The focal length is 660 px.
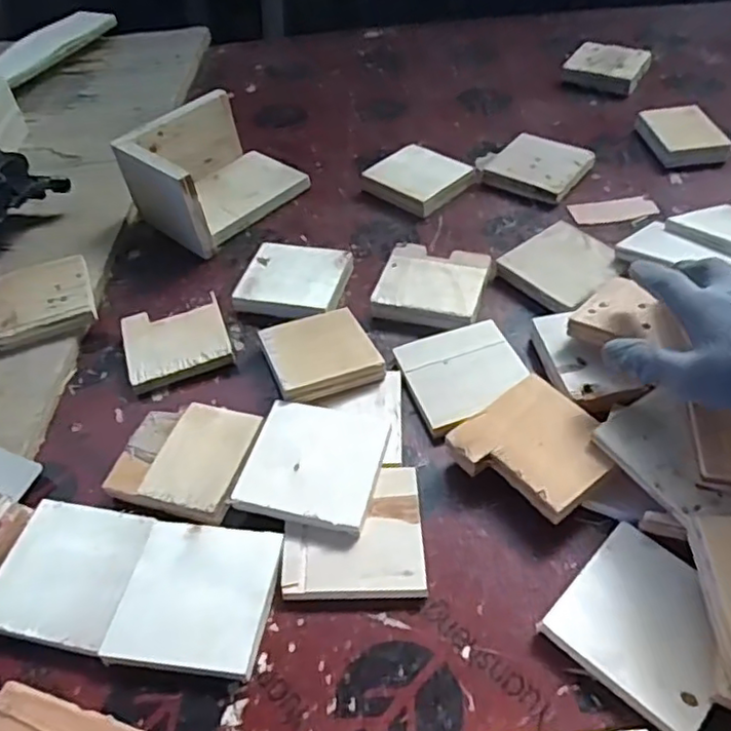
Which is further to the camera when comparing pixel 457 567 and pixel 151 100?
pixel 151 100

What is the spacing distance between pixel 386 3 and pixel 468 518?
192.6 centimetres

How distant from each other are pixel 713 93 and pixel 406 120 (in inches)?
14.63

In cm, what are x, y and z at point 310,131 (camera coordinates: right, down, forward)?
(-6.8, -29.0, 82.2)

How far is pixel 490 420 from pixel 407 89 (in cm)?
58.9

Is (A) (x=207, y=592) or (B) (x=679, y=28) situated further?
(B) (x=679, y=28)

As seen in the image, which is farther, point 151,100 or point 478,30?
point 478,30

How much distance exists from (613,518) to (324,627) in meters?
0.197

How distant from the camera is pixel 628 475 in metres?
0.431

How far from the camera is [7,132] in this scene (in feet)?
2.654

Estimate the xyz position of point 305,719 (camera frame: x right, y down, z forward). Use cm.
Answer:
(-3.3, 19.6, 36.8)

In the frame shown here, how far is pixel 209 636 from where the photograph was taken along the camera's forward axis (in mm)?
394

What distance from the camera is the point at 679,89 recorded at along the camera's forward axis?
32.04 inches

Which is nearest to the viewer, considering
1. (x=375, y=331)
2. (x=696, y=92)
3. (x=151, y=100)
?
(x=375, y=331)

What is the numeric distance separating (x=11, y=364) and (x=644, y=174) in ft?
2.136

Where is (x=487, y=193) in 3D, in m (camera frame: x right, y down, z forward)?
(0.129, -0.183, 0.703)

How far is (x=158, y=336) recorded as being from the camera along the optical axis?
1.864 feet

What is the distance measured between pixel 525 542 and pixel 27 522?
33.7 centimetres

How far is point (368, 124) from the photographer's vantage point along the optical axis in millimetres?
827

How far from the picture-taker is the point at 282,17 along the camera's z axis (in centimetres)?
192.9

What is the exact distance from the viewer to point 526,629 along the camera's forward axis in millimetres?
393

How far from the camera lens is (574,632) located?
1.243 ft

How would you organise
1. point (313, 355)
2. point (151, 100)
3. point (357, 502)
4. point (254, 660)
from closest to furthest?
1. point (254, 660)
2. point (357, 502)
3. point (313, 355)
4. point (151, 100)
